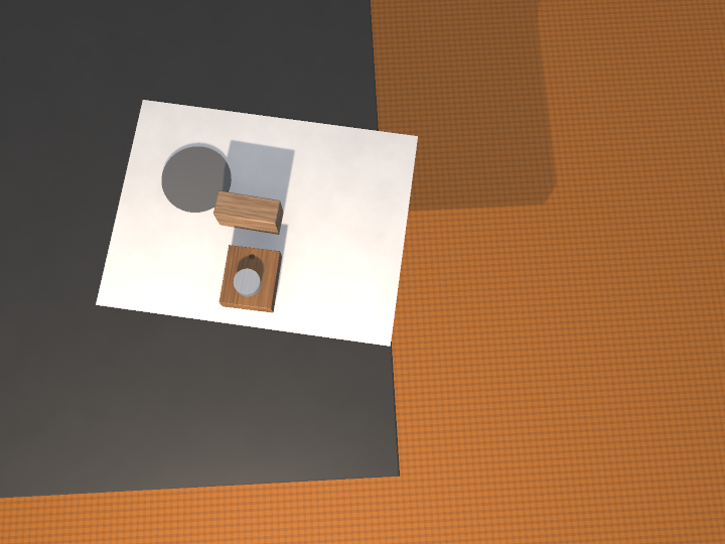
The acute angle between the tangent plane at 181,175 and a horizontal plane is 0 degrees.
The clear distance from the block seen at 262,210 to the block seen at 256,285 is 3 centimeters.
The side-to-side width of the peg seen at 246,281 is 3 centimeters.
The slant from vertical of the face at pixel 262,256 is 90 degrees.
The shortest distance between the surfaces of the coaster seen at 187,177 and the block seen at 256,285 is 7 centimeters.
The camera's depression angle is 76 degrees.
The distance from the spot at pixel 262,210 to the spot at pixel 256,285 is 10 centimeters.
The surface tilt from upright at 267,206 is 90 degrees.
